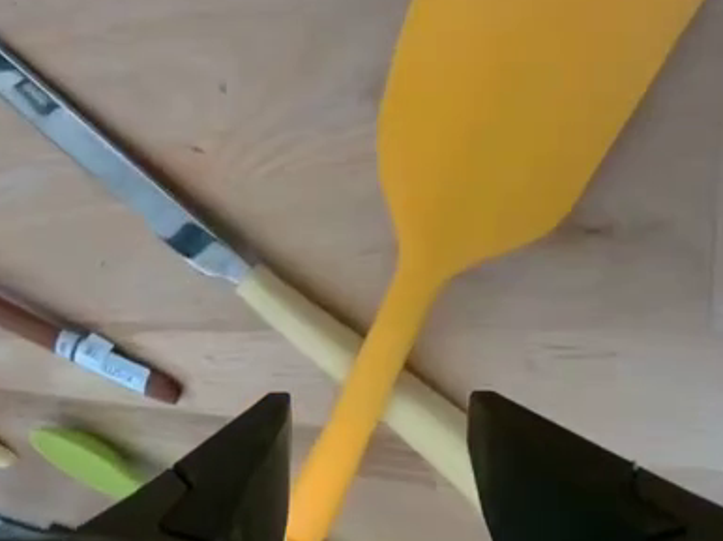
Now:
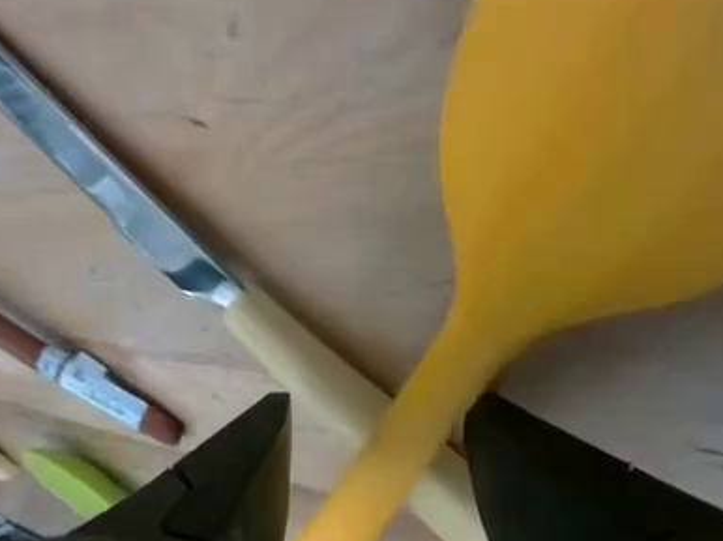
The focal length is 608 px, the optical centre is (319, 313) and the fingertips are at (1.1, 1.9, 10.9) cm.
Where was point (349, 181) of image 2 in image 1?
[311, 185]
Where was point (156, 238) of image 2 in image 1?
[179, 232]
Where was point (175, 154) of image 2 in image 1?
[183, 170]
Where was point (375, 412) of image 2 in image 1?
[353, 351]
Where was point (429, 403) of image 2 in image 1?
[391, 335]
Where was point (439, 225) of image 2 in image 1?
[378, 202]
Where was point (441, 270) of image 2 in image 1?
[381, 239]
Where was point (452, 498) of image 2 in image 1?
[421, 415]
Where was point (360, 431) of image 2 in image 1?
[342, 368]
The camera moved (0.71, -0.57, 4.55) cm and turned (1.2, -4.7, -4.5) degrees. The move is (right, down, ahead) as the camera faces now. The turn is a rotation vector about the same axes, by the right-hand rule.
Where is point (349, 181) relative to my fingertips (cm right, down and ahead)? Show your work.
Same point in image 1: (311, 185)
Lens distortion: small
Corrected for the turn = (311, 185) rotated by (-1.2, 4.7, 4.5) degrees = (370, 200)
Parallax in x = 370 - 349 = 21 px
Pixels from centre = 370 - 319 = 51 px
Depth = (focal length * move right - pixels from centre * move ahead) / parallax = (608 * 0.71 - 51 * 4.55) / 21 = (431.68 - 232.05) / 21 = 199.63 / 21 = 9.5 cm
Right of the camera = (x - centre x) * depth / focal length = (349 - 319) * 9.5 / 608 = 0.5 cm
Down from the camera = (y - centre y) * depth / focal length = (181 - 313) * 9.5 / 608 = -2.1 cm
From the fingertips = (right, down, depth) - fingertips = (0.5, -2.1, 9.5) - (1.1, 1.9, 10.9) = (-0.6, -4.0, -1.4) cm
If I closed now, would that point be between the fingertips? no
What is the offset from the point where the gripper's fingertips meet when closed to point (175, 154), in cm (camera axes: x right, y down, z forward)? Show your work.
Same point in image 1: (183, 170)
Lens distortion: small
Corrected for the turn = (183, 170) rotated by (-1.2, 4.7, 4.5) degrees = (246, 177)
Parallax in x = 246 - 175 = 71 px
Pixels from centre = 246 - 319 = -73 px
Depth = (focal length * move right - pixels from centre * move ahead) / parallax = (608 * 0.71 - (-73) * 4.55) / 71 = (431.68 - (-332.15)) / 71 = 763.83 / 71 = 10.8 cm
Right of the camera = (x - centre x) * depth / focal length = (175 - 319) * 10.8 / 608 = -2.6 cm
Down from the camera = (y - centre y) * depth / focal length = (154 - 313) * 10.8 / 608 = -2.8 cm
From the fingertips = (right, down, depth) - fingertips = (-2.6, -2.8, 10.8) - (1.1, 1.9, 10.9) = (-3.7, -4.7, -0.1) cm
If I closed now, would that point be between the fingertips? no
